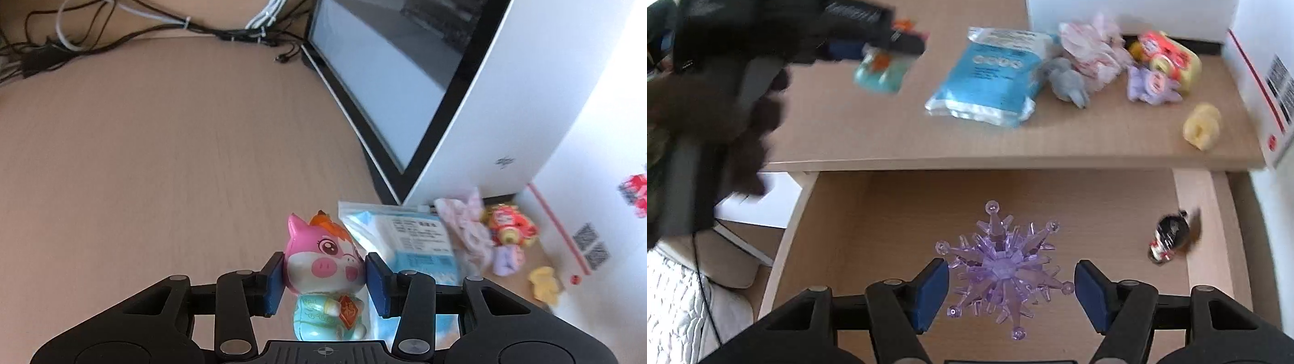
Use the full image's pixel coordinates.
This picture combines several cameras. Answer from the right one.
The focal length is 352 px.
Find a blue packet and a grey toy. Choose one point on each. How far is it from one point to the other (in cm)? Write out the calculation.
Blue packet: at (988, 78), depth ≈ 28.9 cm
Grey toy: at (1067, 83), depth ≈ 29.3 cm
Gap in the image plane ≈ 6.9 cm
Depth gap = 29.3 − 28.9 = 0.4 cm
Straight-line distance = √(gap in the image plane² + depth gap²) = √(6.9² + 0.4²) = 6.9 cm
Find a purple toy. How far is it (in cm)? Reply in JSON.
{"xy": [1148, 84], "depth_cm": 28.9}
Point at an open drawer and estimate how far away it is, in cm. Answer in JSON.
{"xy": [1203, 197], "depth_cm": 28.8}
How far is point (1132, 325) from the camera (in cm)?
7.3
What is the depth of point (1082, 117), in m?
0.295
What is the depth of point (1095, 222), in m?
0.367
